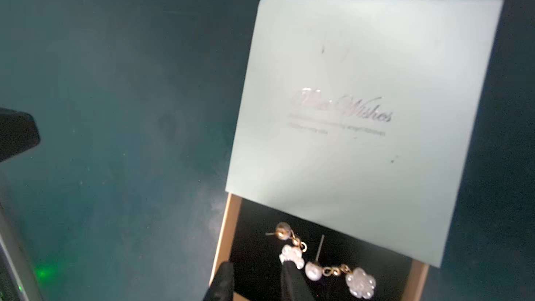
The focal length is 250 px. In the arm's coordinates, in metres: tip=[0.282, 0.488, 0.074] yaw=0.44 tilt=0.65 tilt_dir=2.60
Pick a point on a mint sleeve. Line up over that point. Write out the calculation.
Mint sleeve: at (361, 113)
Spot straight below the gripper: (277, 245)
Gap right in the image ≈ 0.042 m
Gap up in the image ≈ 0.061 m
Image right, in the arm's axes = (cos(yaw), sin(yaw)) = (cos(0.44), sin(0.44)) = (0.905, 0.426)
Image up, in the arm's axes = (-sin(yaw), cos(yaw)) = (-0.426, 0.905)
Move = gap right × image right + gap up × image up = 0.042 × (0.905, 0.426) + 0.061 × (-0.426, 0.905) = (0.012, 0.073) m
Goal = tip + move = (0.282, 0.488) + (0.012, 0.073) = (0.294, 0.561) m
Length of the move = √(0.012² + 0.073²) = 0.074 m
Lined up before moving (within 0.02 m)? 0.074 ≥ 0.02, so no
